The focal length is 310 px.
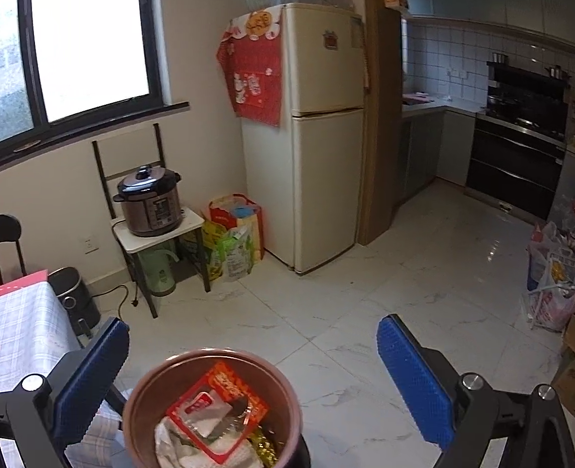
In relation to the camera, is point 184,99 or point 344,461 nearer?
point 344,461

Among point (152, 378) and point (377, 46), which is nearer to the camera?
point (152, 378)

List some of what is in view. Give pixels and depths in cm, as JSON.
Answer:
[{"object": "brown round bin", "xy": [288, 393], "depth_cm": 40.0}, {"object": "red-edged wrapper", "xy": [220, 413], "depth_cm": 43.0}, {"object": "table", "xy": [17, 322], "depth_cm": 42.3}, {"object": "pressure cooker", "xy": [150, 202], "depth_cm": 115.2}, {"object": "cream fridge", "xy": [308, 147], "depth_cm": 132.0}]

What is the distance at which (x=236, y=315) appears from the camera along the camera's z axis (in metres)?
1.432

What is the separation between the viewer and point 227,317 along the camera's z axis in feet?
4.649

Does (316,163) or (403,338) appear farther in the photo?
(316,163)

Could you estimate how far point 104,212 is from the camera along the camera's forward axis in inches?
54.57

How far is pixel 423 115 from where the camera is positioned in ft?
7.099

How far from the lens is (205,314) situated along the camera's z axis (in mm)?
1427

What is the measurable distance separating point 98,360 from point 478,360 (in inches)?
59.41

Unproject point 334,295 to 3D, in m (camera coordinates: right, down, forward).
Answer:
(0.244, 0.312, 1.550)

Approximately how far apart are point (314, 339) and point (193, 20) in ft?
5.488

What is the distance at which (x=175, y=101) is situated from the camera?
142.0 centimetres

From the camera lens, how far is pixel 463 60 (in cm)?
241.4

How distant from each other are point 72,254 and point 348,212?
1.536 metres

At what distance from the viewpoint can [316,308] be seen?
4.839ft

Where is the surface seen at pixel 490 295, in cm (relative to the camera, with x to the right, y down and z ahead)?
(118.0, 34.9, 147.3)

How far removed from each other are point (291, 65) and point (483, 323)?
1518 mm
